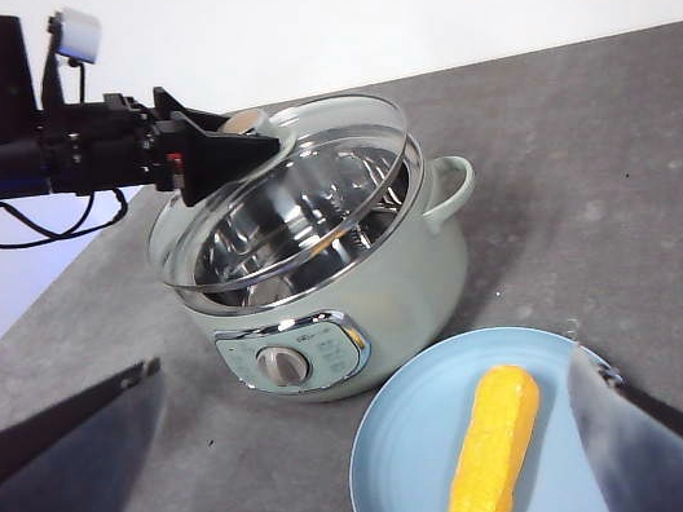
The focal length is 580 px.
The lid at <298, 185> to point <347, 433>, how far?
About 24.2 centimetres
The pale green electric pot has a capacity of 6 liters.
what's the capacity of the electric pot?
The electric pot holds 6 liters.
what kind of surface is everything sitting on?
It's all on a plain grey surface.
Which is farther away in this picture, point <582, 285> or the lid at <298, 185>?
The lid at <298, 185>
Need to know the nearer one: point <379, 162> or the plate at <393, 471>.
The plate at <393, 471>
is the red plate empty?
The plate is actually light blue, and it has a yellow, elongated item on it.
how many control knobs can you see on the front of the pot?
Just one
